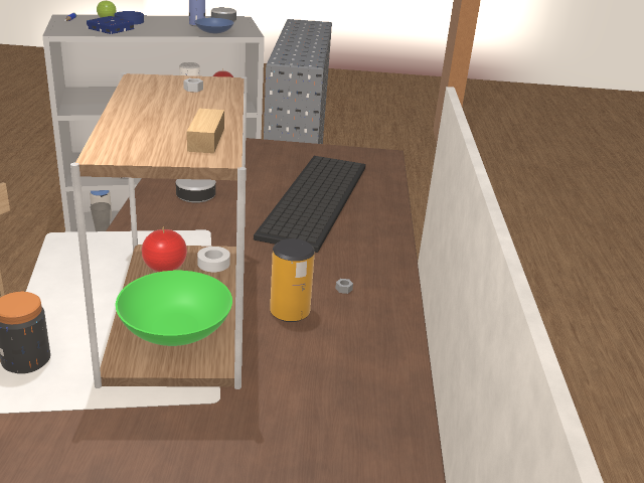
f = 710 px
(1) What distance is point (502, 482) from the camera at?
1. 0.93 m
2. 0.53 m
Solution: 1.
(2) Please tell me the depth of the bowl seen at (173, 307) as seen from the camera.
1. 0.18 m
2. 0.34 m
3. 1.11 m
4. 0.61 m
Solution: 3.
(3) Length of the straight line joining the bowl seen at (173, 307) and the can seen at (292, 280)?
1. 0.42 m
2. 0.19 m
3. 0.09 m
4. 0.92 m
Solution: 2.
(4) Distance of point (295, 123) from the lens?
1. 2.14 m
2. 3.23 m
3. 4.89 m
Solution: 1.
